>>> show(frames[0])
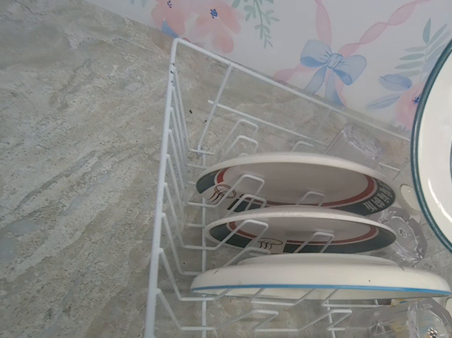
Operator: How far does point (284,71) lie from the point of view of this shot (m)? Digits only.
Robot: 0.615
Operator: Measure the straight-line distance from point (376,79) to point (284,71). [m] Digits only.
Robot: 0.208
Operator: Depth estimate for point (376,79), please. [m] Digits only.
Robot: 0.630
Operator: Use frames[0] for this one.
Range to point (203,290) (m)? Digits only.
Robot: 0.185
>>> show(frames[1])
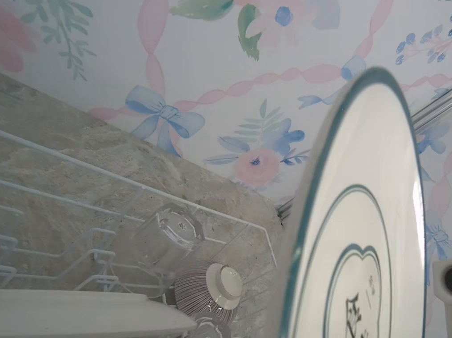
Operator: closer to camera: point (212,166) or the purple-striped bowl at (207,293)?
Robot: purple-striped bowl at (207,293)
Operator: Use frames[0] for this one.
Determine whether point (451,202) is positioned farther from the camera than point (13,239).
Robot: No.
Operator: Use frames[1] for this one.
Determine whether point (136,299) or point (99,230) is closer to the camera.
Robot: point (136,299)
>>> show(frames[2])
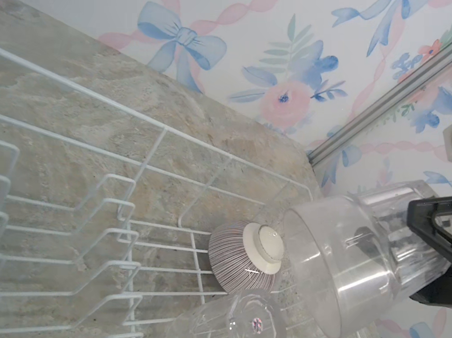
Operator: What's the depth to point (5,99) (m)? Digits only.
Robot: 0.366
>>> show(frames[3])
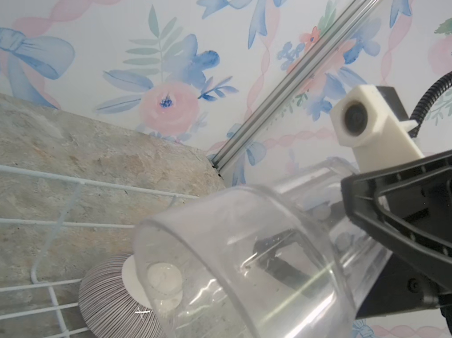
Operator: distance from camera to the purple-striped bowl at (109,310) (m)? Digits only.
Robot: 0.307
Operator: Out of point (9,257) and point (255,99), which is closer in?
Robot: point (9,257)
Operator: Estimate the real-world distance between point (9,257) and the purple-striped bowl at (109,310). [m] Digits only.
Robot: 0.119
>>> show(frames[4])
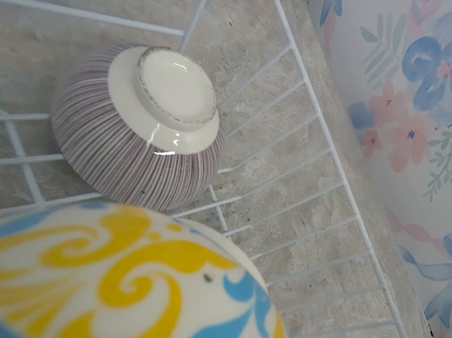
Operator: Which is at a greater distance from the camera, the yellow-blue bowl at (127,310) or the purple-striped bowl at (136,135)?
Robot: purple-striped bowl
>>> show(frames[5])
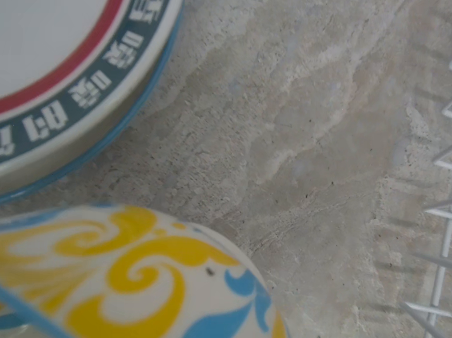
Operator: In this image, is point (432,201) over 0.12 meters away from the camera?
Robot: Yes.
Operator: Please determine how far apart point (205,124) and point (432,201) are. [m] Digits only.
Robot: 0.147
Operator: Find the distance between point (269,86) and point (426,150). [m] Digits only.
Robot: 0.106
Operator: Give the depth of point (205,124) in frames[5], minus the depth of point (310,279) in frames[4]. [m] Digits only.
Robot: -0.138
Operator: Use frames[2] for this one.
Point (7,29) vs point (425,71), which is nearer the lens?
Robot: point (7,29)
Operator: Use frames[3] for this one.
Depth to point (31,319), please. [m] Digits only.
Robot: 0.314
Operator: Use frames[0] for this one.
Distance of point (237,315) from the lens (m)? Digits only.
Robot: 0.302
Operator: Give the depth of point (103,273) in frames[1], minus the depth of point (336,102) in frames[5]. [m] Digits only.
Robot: 0.235
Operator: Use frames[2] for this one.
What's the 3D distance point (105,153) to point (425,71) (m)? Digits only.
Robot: 0.738
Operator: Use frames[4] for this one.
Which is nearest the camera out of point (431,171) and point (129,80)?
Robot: point (129,80)
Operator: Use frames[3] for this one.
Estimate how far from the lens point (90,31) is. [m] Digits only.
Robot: 0.512
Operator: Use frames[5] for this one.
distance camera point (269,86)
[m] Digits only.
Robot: 0.172
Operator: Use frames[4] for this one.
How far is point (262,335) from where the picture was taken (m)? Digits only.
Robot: 0.062
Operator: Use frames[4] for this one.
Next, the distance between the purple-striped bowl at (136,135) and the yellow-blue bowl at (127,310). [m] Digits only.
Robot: 0.144
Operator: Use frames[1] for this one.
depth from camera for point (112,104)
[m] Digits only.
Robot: 0.567
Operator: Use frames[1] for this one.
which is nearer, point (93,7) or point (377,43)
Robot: point (93,7)
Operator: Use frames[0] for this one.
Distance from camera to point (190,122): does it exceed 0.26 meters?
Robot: Yes.
